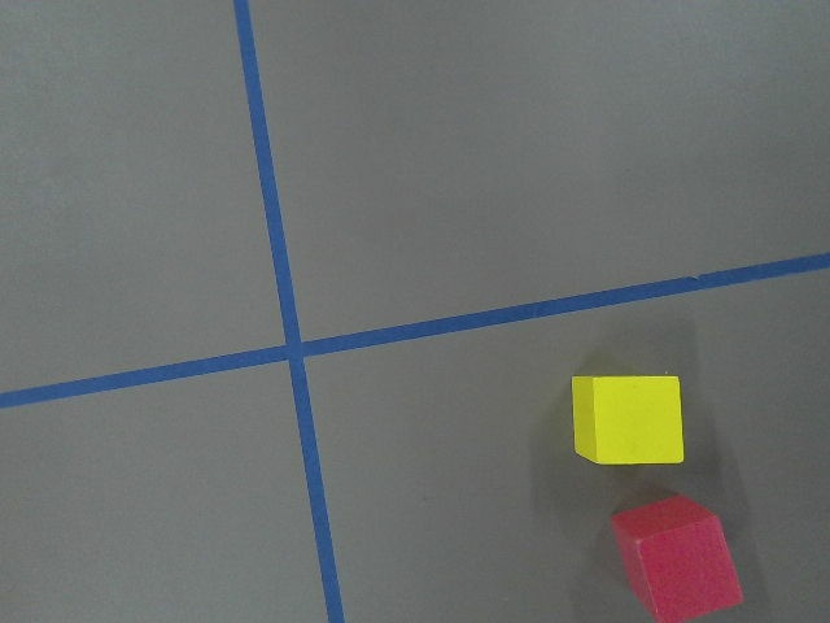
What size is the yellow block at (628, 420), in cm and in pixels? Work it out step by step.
Real span ≈ 6.4 cm
Edge pixels: (573, 420), (681, 420)
Span in pixels = 681 - 573 = 108 px
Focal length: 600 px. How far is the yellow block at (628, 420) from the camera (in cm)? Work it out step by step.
Depth = focal length × real span / span in pixels = 600 × 6.4 / 108 = 35.6 cm
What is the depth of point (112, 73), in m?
0.412
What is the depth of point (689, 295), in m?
0.397
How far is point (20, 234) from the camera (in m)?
0.407
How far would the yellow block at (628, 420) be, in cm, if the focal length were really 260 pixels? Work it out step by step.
Depth = focal length × real span / span in pixels = 260 × 6.4 / 108 = 15.4 cm
